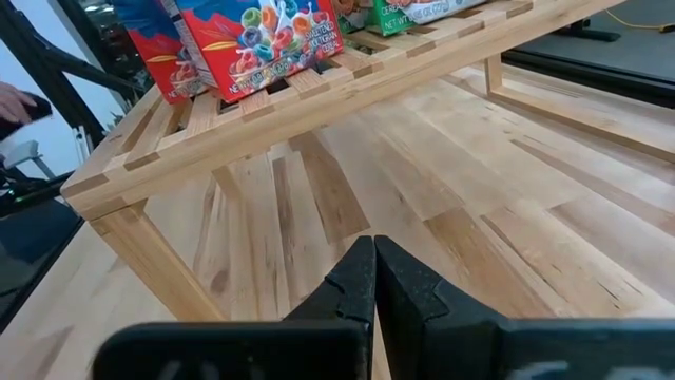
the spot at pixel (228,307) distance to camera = 29.6 cm
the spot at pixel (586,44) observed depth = 52.2 cm
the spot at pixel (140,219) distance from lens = 15.9 cm
